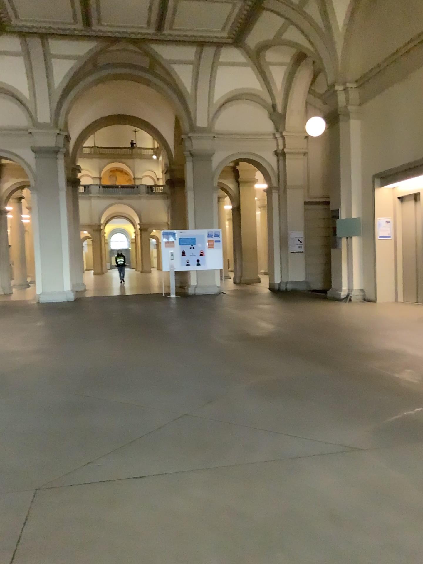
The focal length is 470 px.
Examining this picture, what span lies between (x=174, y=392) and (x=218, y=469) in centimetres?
138

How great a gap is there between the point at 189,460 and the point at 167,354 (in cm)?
253

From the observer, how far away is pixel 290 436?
8.69 feet

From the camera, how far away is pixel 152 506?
1933 mm

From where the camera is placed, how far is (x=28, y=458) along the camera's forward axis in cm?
246

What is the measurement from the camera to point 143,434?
2752 millimetres

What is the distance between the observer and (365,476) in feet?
7.03

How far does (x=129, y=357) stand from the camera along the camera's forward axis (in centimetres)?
482

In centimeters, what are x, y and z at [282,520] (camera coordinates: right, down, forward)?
(28, 94, 181)

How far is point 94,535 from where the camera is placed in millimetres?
1750

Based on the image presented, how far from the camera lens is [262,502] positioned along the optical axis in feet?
6.37

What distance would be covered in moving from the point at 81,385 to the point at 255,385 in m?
1.42

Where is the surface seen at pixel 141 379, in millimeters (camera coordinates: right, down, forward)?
(-593, 880, 3996)

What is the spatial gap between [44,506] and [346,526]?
1225 millimetres

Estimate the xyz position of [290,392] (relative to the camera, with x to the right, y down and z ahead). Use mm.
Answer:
(602, 873, 3514)

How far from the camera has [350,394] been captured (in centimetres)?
340
